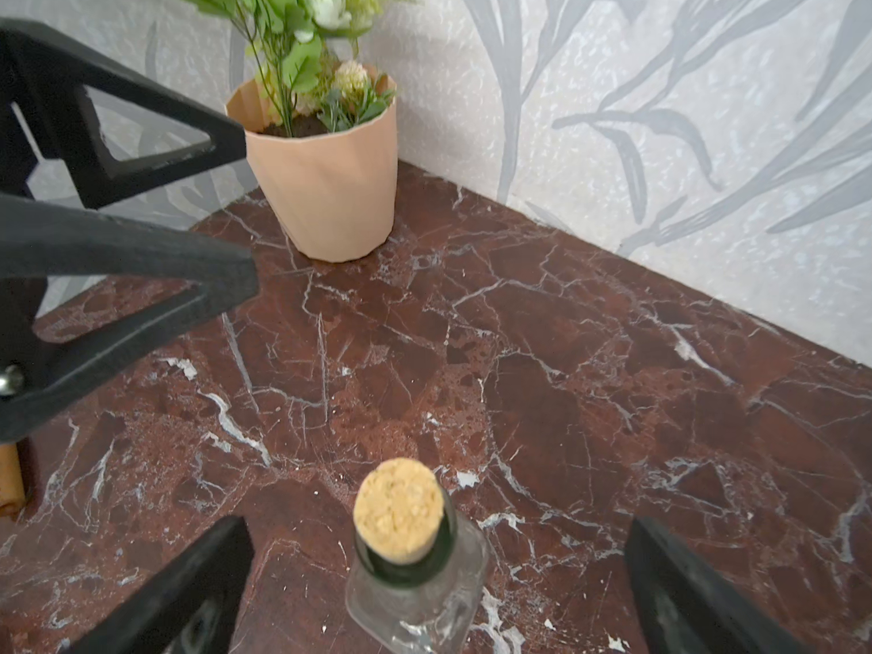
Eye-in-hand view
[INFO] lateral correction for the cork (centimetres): left: 1.0
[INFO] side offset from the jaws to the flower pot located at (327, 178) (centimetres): left: 12.4
